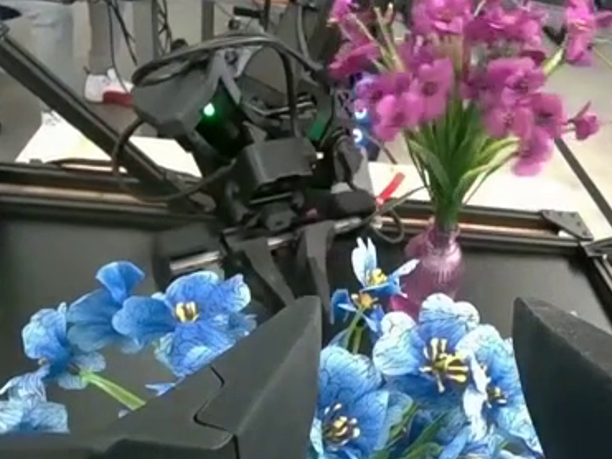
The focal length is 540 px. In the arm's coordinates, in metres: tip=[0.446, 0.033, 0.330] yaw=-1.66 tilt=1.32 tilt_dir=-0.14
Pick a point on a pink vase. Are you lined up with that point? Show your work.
Pink vase: at (436, 248)
Where the gripper would land if lowered straight down: (398, 424)
Gap right in the image ≈ 0.082 m
Gap up in the image ≈ 0.322 m
Image right, in the arm's axes = (cos(yaw), sin(yaw)) = (cos(-1.66), sin(-1.66)) = (-0.089, -0.996)
Image up, in the arm's axes = (-sin(yaw), cos(yaw)) = (0.996, -0.089)
Move = gap right × image right + gap up × image up = 0.082 × (-0.089, -0.996) + 0.322 × (0.996, -0.089) = (0.313, -0.110) m
Target = tip + move = (0.446, 0.033) + (0.313, -0.110) = (0.759, -0.077) m
Distance to move = √(0.313² + (-0.110)²) = 0.332 m
Lined up (within 0.02 m)? 0.332 ≥ 0.02, so no
